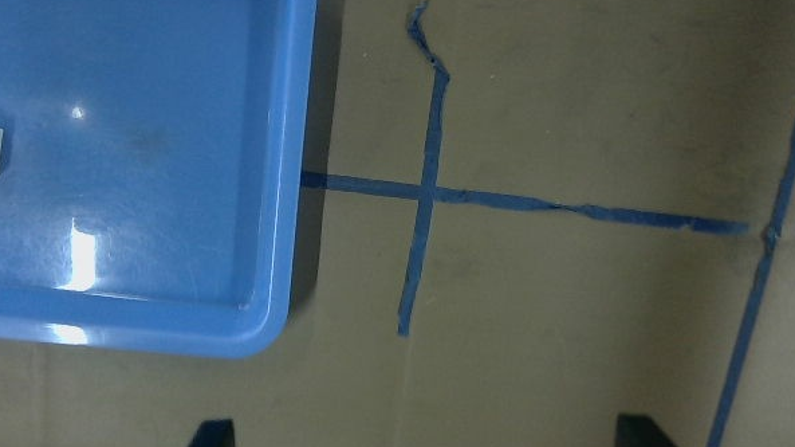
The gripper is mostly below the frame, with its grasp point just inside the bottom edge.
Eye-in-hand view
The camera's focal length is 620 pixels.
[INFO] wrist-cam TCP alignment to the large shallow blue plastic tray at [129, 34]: 163 millimetres left; 137 millimetres up.
